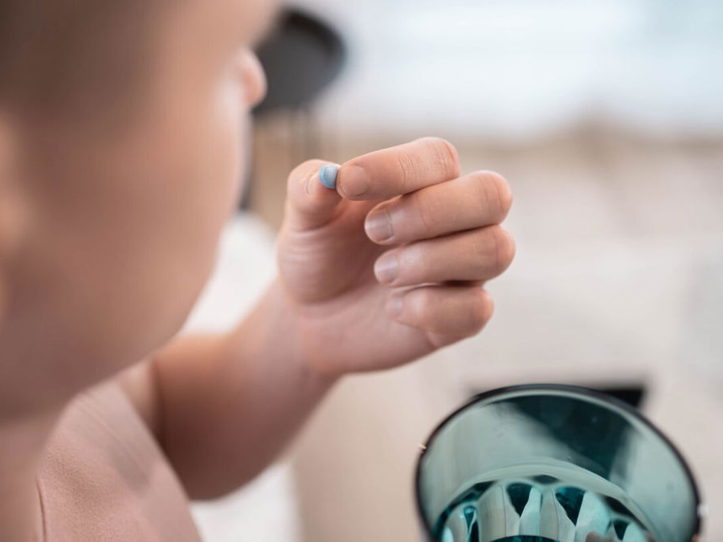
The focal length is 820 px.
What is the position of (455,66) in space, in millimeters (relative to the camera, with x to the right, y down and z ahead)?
(246, -540, 2172)

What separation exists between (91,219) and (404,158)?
0.63 ft

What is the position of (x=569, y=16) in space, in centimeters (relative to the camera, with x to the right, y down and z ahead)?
(53, -65, 213)

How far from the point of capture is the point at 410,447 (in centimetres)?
84

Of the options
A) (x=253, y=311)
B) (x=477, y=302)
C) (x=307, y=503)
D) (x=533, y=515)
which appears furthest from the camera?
(x=307, y=503)

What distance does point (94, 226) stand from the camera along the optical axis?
0.83ft

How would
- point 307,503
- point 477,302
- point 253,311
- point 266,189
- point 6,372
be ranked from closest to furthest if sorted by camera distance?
point 6,372
point 477,302
point 253,311
point 307,503
point 266,189

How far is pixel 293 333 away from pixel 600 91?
192 cm

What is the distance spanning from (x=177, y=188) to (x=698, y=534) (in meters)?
0.20

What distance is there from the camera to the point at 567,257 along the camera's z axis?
172 cm

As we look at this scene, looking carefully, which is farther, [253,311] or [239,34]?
[253,311]

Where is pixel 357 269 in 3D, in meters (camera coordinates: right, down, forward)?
(0.00, 0.00, 0.51)

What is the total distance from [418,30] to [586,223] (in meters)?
0.65

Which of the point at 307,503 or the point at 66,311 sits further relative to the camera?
the point at 307,503

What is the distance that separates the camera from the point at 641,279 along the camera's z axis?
1418mm

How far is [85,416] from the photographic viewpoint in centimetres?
46

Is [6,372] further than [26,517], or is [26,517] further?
[26,517]

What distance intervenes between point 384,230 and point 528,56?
189 centimetres

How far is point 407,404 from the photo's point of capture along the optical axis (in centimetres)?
92

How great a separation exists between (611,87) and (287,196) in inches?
77.4

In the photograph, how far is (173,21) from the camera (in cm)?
24

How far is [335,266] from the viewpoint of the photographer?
0.50m

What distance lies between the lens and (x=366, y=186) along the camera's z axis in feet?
1.30
